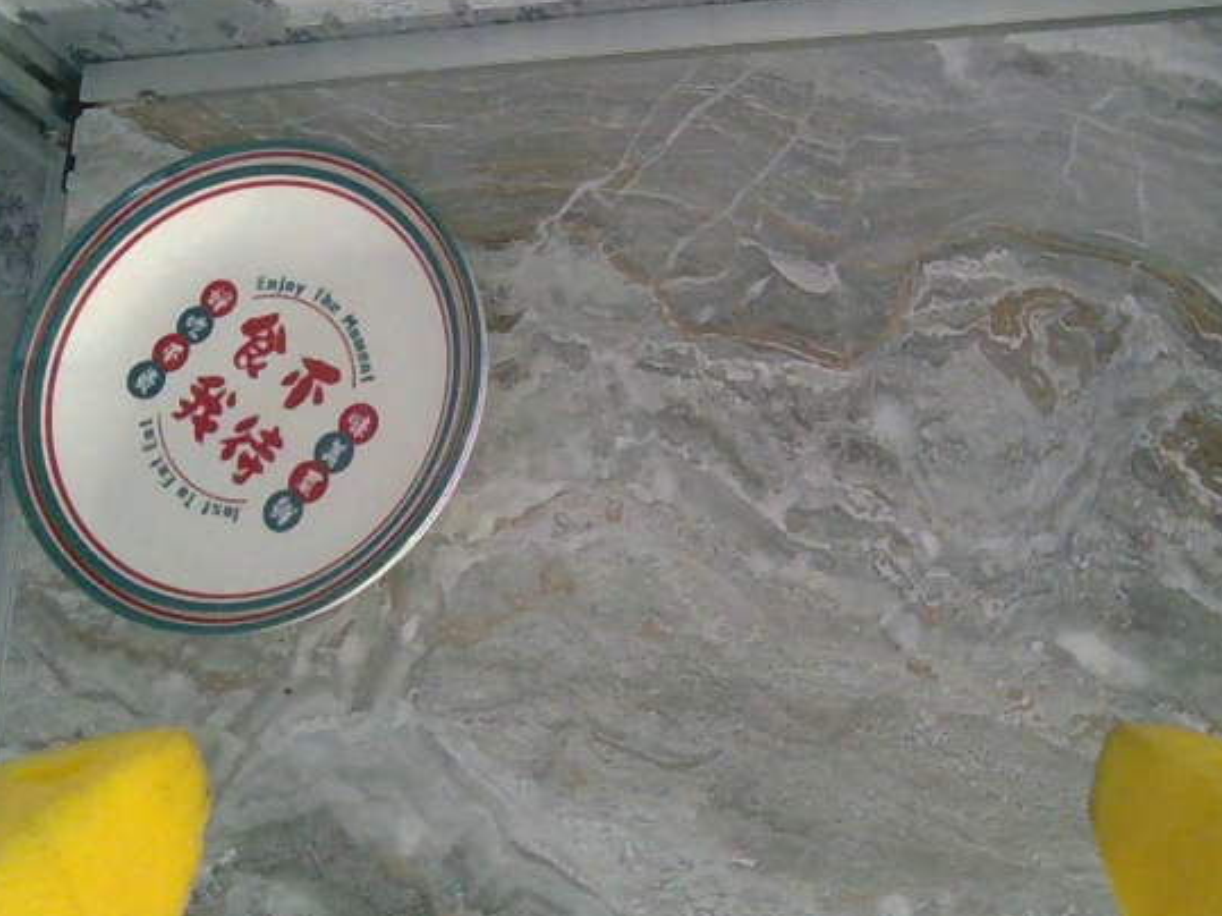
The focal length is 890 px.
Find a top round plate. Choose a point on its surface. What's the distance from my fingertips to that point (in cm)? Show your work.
Where the fingertips would meet: at (647, 778), depth ≈ 9.3 cm
Top round plate: at (248, 379), depth ≈ 35.9 cm
Forward = object depth - fingertip depth = 35.9 - 9.3 = 26.6 cm
Right of the fingertips ≈ -15.8 cm
Down from the fingertips ≈ -6.1 cm
Total distance = √(forward² + right² + down²) = √(26.6² + (-15.8)² + (-6.1)²) = 31.5 cm
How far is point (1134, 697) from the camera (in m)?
0.31
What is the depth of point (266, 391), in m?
0.36
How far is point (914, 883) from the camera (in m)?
0.31
